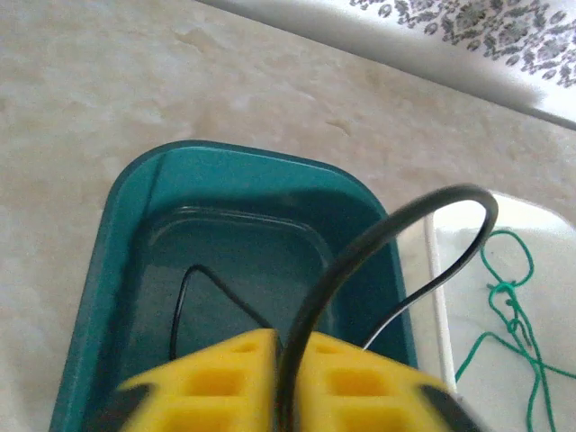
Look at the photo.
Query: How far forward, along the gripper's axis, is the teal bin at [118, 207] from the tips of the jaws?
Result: 8.8 centimetres
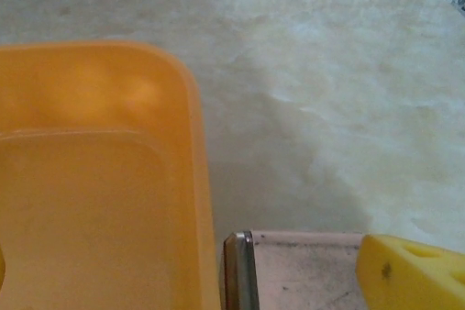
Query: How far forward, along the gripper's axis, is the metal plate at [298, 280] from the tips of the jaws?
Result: 1.3 centimetres
